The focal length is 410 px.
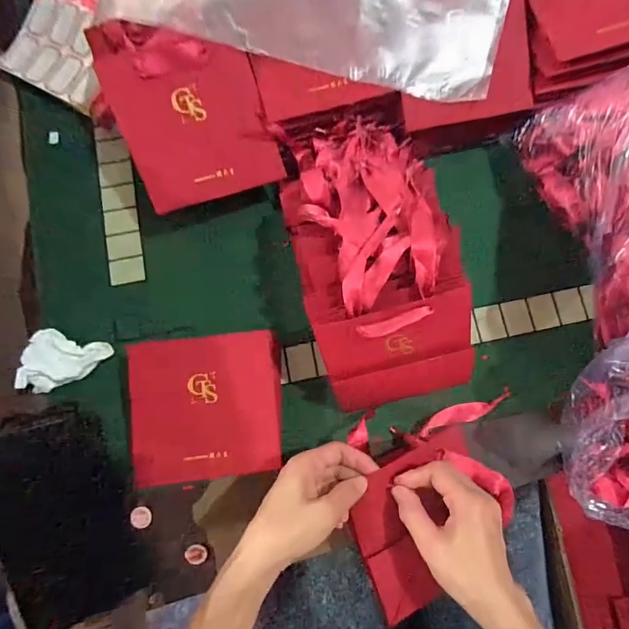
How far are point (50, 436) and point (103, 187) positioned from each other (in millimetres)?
286

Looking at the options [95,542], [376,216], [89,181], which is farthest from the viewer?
[89,181]

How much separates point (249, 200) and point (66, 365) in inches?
10.27

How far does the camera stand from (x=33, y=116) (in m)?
0.578

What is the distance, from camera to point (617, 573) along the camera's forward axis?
0.647 m

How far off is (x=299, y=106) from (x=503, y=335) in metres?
0.325

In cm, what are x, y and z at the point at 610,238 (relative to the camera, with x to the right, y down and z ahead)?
(26.9, -6.9, 33.6)

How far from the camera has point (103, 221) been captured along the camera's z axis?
537 mm

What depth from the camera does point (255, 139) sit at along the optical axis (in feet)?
1.520

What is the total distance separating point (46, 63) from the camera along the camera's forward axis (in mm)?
583

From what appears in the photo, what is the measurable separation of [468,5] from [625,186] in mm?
245

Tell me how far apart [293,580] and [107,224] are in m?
0.467

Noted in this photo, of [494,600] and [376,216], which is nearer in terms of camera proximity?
[494,600]

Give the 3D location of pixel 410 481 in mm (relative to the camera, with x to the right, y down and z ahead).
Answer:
(86, 148, 335)

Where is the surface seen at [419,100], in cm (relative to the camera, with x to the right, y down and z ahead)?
(11.6, -22.2, 43.9)

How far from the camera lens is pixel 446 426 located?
0.397 metres

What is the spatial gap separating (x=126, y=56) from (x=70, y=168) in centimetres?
17.2

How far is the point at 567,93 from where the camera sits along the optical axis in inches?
15.95

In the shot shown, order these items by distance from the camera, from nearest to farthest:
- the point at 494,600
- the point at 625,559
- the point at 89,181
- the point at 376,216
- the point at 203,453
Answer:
the point at 494,600 < the point at 376,216 < the point at 203,453 < the point at 89,181 < the point at 625,559

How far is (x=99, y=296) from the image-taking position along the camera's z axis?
0.510 m

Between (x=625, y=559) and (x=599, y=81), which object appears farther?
(x=625, y=559)

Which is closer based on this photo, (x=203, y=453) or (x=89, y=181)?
(x=203, y=453)

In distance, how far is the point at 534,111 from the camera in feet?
1.400
